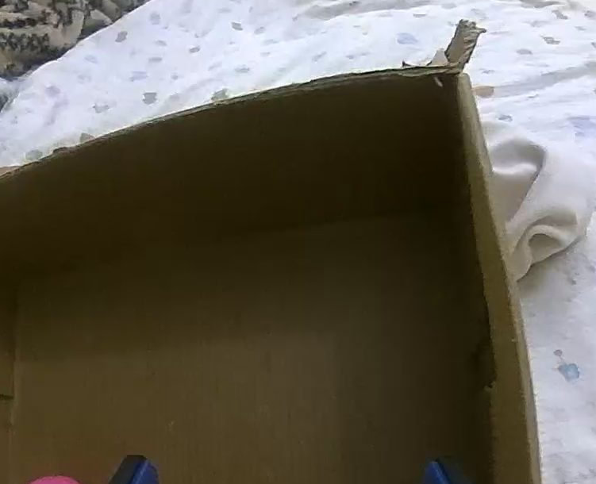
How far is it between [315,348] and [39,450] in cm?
18.0

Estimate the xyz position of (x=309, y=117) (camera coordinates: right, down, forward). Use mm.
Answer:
(4, -46, 177)

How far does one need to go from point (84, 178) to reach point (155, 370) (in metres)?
0.110

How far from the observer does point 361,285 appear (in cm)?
24.0

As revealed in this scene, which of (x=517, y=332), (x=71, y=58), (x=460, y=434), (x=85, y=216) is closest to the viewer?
(x=517, y=332)

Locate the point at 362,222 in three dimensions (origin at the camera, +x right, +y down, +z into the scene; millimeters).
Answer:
(33, -10, 252)

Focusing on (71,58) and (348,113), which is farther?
(71,58)

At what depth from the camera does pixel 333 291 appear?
24.2cm

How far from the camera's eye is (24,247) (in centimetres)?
24.9

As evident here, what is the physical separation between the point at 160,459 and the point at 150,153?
0.151 meters

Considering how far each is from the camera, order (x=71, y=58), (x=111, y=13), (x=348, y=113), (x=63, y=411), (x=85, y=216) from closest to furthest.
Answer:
(x=348, y=113), (x=85, y=216), (x=63, y=411), (x=71, y=58), (x=111, y=13)

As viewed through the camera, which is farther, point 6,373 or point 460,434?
point 6,373

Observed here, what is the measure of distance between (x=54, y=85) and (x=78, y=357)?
1.683 feet

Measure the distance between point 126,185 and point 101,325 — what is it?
0.335 feet

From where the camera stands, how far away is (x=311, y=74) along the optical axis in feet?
1.707

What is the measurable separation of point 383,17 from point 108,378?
0.559 meters

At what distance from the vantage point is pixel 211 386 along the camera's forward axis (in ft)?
0.774

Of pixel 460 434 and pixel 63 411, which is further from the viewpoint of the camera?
pixel 63 411

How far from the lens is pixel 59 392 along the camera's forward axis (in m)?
0.258

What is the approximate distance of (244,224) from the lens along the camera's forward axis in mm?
253

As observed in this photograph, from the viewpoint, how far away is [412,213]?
24.3 centimetres

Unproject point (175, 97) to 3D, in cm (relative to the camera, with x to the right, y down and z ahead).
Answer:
(-14.9, -18.4, 58.0)

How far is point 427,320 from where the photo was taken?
225 mm
